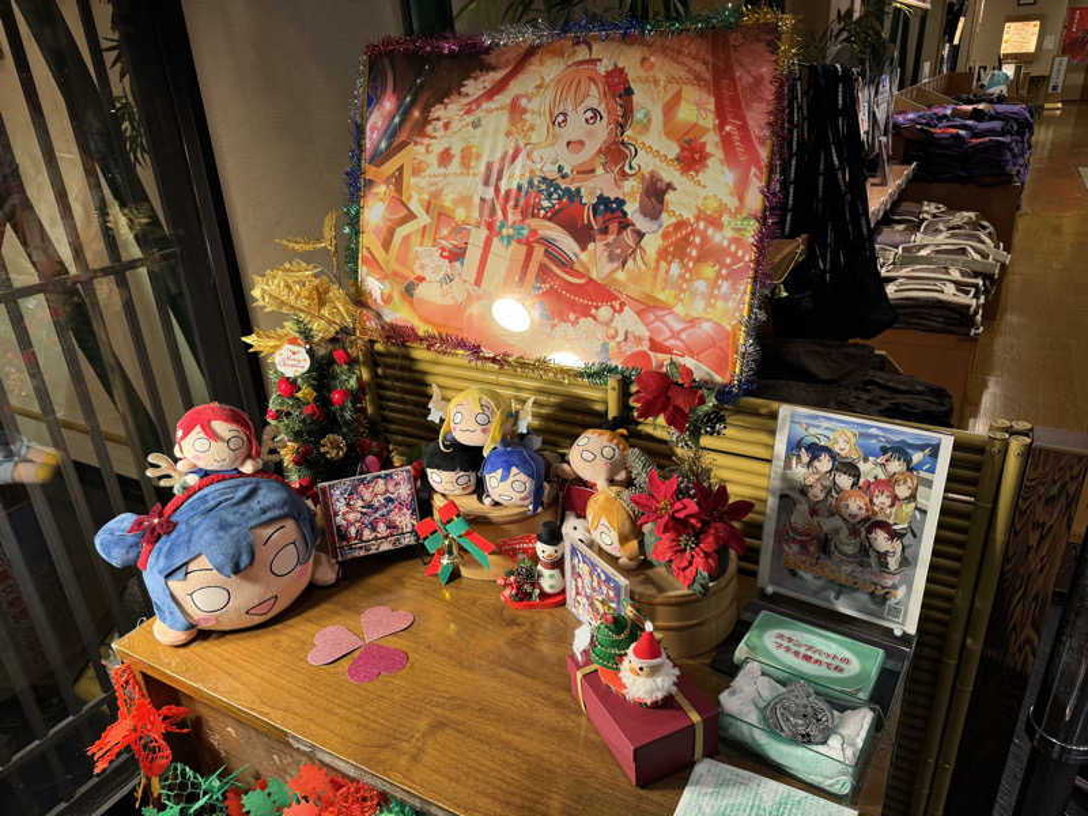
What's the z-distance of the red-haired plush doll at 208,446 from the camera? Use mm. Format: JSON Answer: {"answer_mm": 1386}
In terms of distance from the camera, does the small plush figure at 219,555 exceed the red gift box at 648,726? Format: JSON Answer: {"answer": true}
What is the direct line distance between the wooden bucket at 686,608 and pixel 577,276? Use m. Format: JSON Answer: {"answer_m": 0.529}
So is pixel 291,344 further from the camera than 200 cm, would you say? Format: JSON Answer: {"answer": false}
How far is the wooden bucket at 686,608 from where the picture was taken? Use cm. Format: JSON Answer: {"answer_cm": 125.5}
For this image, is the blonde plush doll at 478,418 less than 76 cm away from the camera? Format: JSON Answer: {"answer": false}
